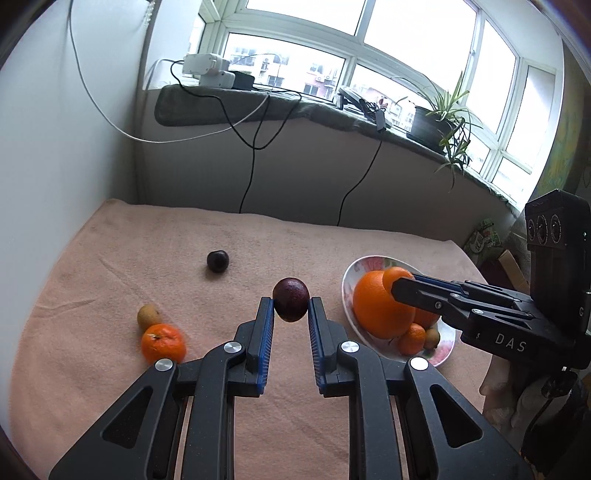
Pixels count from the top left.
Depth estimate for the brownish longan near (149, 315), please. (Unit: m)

0.175 m.

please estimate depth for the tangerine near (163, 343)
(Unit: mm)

152 mm.

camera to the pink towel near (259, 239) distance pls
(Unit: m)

0.326 m.

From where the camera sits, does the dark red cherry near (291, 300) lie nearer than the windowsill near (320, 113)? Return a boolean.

True

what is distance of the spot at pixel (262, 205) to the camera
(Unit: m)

0.506 m.

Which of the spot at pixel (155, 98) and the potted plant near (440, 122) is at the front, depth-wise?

The spot at pixel (155, 98).

